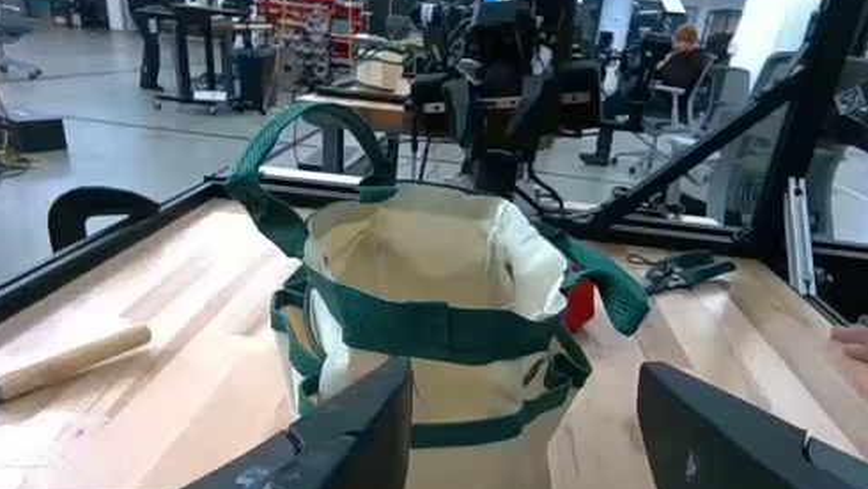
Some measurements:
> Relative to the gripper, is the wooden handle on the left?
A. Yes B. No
A
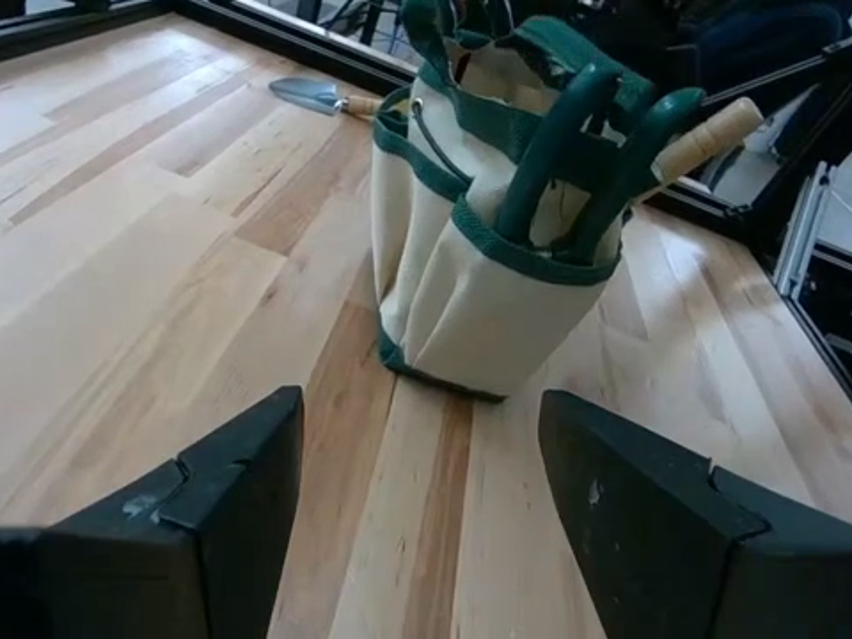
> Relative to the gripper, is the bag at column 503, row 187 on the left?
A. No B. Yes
A
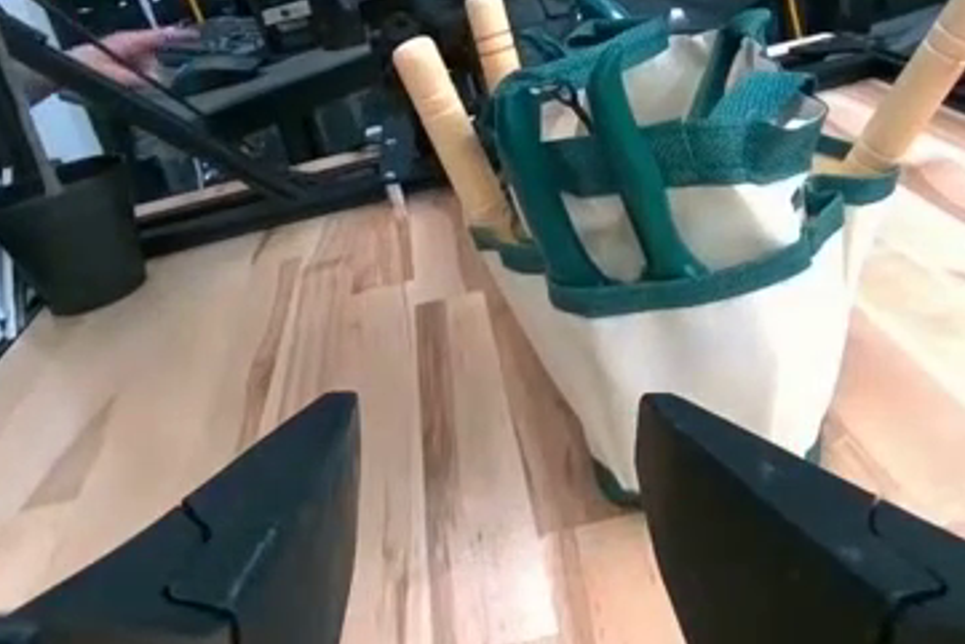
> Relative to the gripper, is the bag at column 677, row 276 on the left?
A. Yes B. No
B
